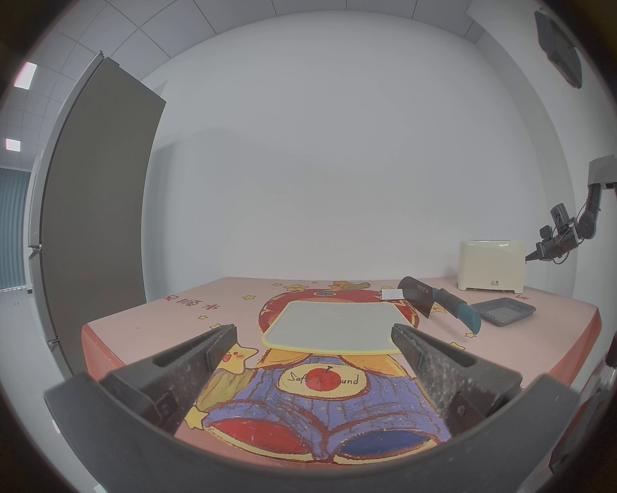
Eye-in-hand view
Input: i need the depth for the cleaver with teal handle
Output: About 0.307 m
